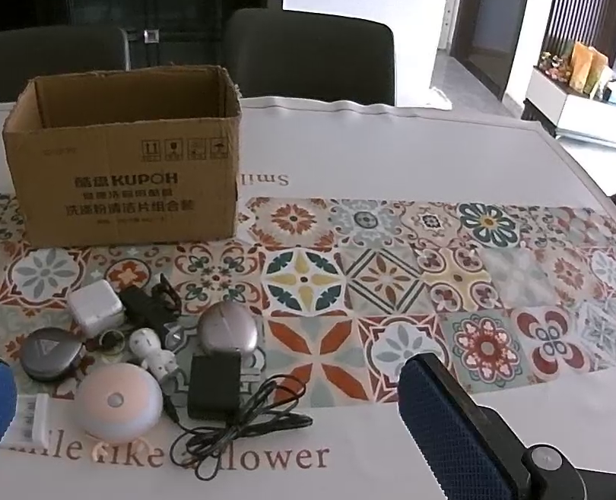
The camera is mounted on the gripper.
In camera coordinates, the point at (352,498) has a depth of 13 in.
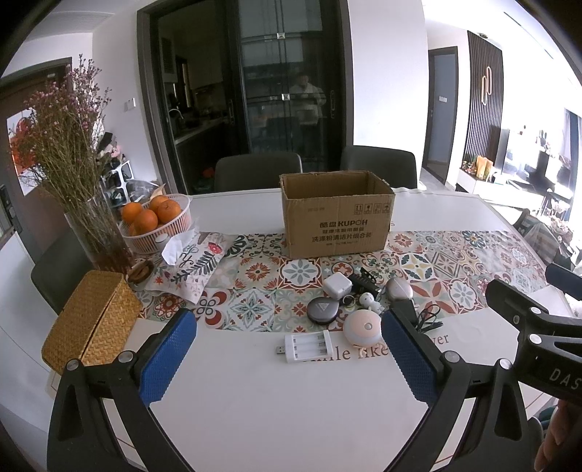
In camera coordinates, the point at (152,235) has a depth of 21 in.
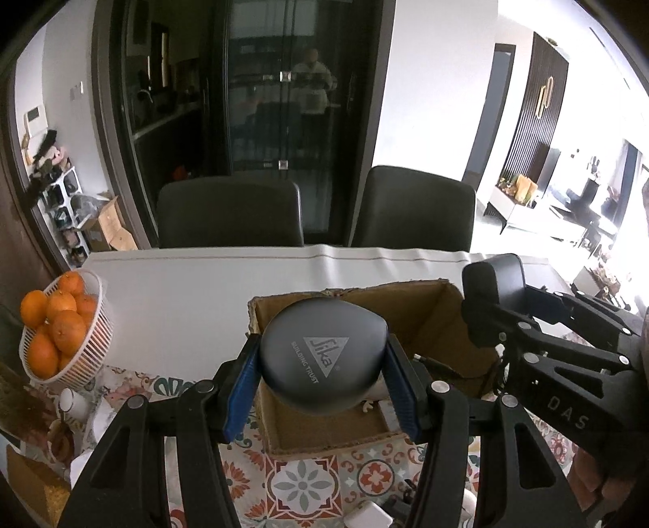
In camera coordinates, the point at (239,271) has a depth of 18 in.
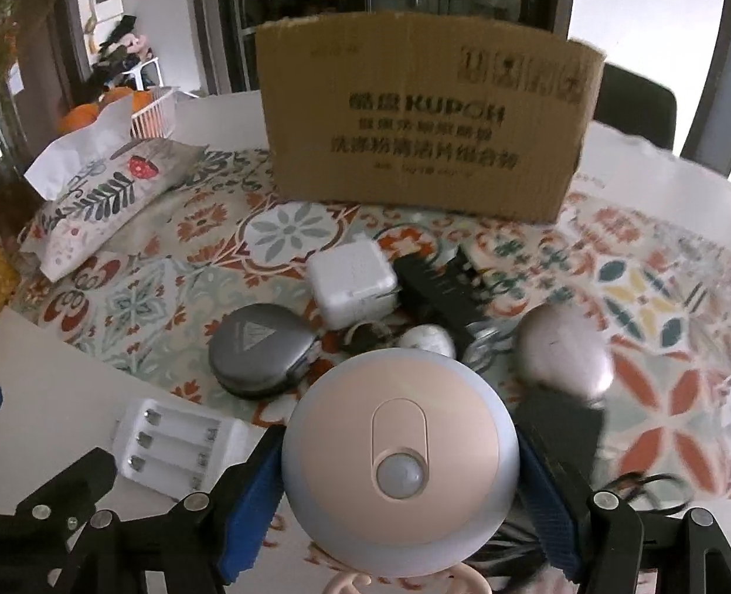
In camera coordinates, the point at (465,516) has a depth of 3 in.
